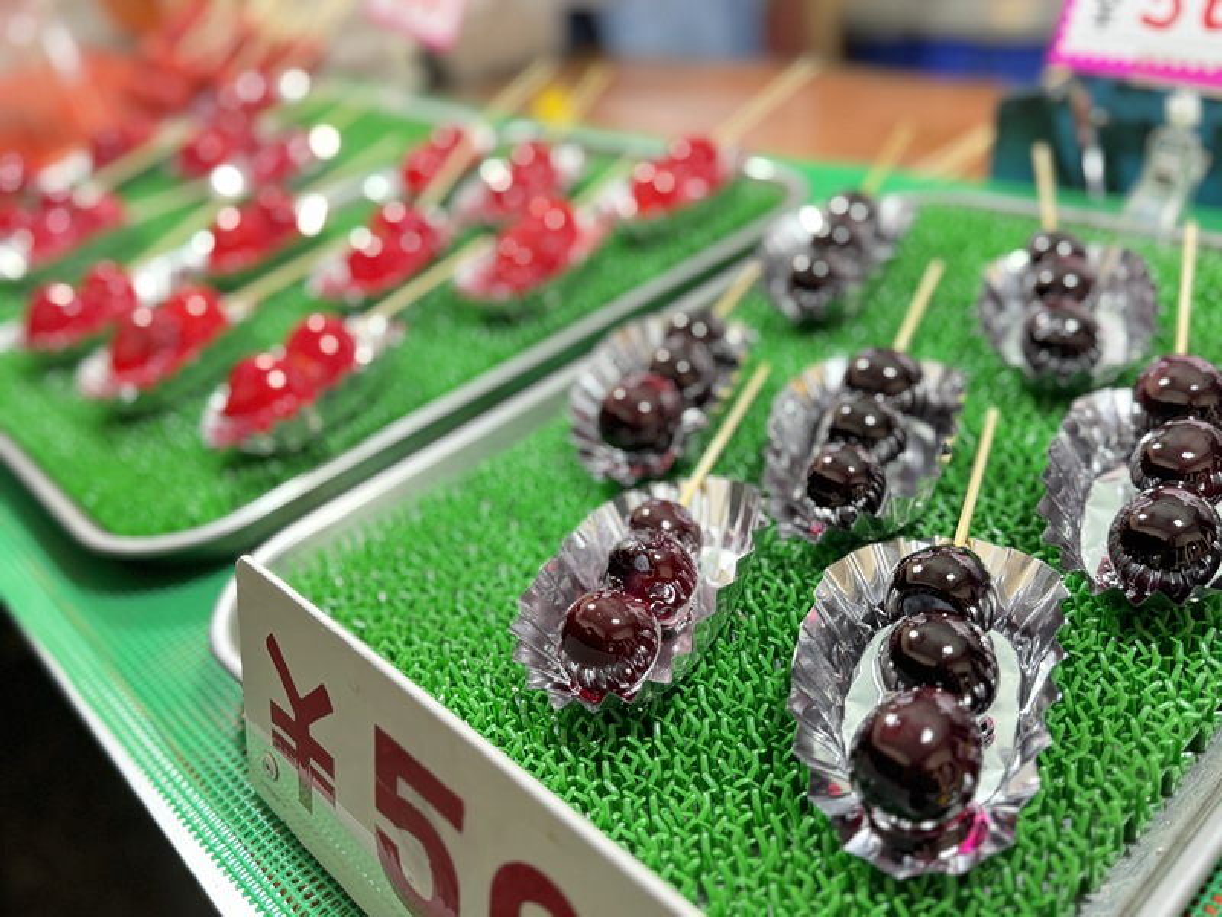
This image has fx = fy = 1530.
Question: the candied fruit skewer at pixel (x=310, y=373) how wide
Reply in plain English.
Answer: The true width of the candied fruit skewer at pixel (x=310, y=373) is 33 mm.

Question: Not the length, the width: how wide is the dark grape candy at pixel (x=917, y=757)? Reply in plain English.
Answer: Measured across, the dark grape candy at pixel (x=917, y=757) comes to 29 mm.

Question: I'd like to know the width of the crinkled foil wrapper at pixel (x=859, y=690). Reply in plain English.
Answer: A grasp on the crinkled foil wrapper at pixel (x=859, y=690) requires a jaw opening of about 61 mm.

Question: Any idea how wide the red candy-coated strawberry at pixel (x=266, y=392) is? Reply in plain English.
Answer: Side to side, the width of the red candy-coated strawberry at pixel (x=266, y=392) is about 30 mm.

